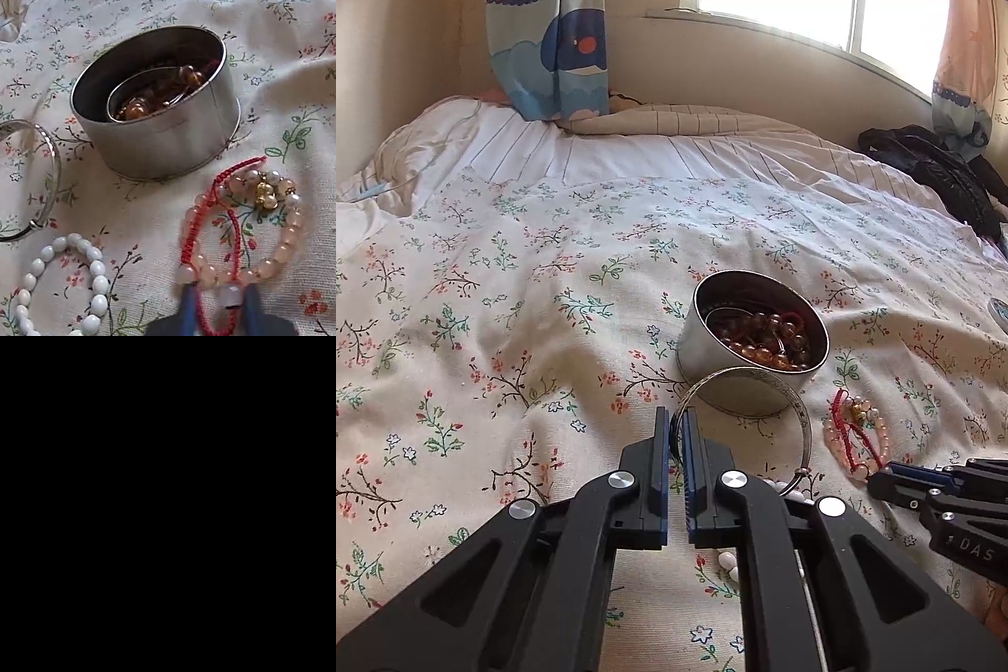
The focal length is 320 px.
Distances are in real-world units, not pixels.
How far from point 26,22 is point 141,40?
492 mm

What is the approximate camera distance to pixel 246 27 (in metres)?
0.248

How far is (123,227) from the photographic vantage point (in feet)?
0.543

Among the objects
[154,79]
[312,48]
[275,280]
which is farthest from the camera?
[154,79]

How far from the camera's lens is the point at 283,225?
12.8cm

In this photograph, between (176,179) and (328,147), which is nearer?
(328,147)

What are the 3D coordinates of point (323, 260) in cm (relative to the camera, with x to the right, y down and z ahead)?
(6.1, 3.5, 11.0)

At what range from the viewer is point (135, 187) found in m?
0.187

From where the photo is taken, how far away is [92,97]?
20.7cm

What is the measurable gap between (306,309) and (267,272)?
0.073 ft

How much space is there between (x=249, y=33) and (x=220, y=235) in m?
0.182

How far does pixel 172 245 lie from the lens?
14.4 cm

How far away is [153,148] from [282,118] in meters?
0.075

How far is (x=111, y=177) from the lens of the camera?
20.0 centimetres

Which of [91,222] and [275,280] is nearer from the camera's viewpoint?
[275,280]

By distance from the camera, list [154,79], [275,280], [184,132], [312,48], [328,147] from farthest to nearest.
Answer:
[154,79]
[312,48]
[184,132]
[328,147]
[275,280]

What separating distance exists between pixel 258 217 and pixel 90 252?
86 mm

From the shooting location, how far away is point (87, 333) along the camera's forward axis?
0.419 ft

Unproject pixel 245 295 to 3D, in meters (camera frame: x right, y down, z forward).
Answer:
(0.028, 0.047, 0.108)

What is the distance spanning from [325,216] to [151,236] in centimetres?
8.2

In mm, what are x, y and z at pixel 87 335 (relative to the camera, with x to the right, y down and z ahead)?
(-40, 74, 128)

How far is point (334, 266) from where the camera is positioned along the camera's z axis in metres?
0.106

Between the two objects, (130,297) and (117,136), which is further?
(117,136)
